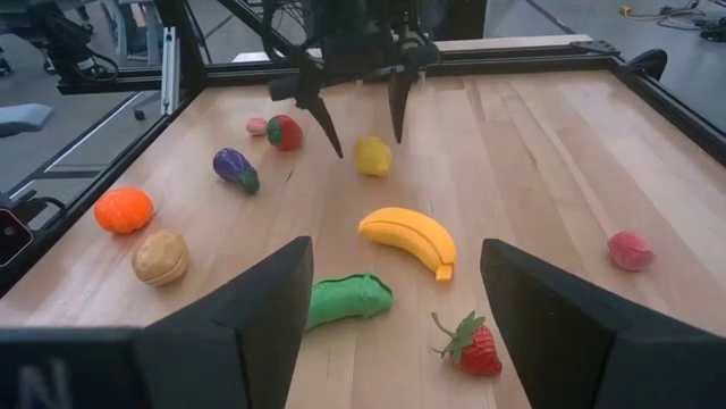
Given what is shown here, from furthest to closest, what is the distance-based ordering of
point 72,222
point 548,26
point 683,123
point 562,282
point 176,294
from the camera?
point 548,26
point 683,123
point 72,222
point 176,294
point 562,282

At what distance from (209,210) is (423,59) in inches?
11.05

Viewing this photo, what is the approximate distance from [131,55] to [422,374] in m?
2.601

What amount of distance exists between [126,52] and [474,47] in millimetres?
2235

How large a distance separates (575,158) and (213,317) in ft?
1.533

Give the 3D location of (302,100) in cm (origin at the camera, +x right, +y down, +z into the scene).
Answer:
(-6.1, -10.5, 38.1)

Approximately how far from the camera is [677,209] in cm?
35.4

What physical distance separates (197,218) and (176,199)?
0.053 m

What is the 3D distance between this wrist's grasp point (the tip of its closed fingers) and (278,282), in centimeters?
4.3

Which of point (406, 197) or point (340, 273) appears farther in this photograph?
point (406, 197)

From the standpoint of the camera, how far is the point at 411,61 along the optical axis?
383 mm

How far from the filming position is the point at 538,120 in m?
0.506

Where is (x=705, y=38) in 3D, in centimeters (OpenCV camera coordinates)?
(272.3, -129.5, 289.1)

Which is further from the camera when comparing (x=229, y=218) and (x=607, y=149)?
(x=607, y=149)

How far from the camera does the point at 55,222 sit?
1.299ft

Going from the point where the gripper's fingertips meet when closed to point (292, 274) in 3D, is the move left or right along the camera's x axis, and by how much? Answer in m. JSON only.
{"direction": "left", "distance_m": 0.026}

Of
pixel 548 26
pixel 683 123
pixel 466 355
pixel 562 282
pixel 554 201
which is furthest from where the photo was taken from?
pixel 548 26

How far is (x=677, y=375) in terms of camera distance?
49 millimetres

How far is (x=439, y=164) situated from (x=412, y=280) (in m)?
0.177

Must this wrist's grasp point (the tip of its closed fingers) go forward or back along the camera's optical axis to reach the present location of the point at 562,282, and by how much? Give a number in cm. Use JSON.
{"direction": "back", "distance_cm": 3.2}

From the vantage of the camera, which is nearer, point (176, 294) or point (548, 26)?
point (176, 294)

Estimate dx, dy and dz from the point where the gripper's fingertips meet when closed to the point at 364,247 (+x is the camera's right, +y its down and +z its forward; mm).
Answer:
(-7, 24, 237)

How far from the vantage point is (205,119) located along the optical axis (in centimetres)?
58.1

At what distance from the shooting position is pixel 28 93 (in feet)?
9.932

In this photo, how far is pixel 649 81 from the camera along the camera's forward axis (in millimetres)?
537

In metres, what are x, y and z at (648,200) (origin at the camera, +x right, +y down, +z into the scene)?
(0.290, -0.002, 0.367)

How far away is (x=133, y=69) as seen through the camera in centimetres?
72.4
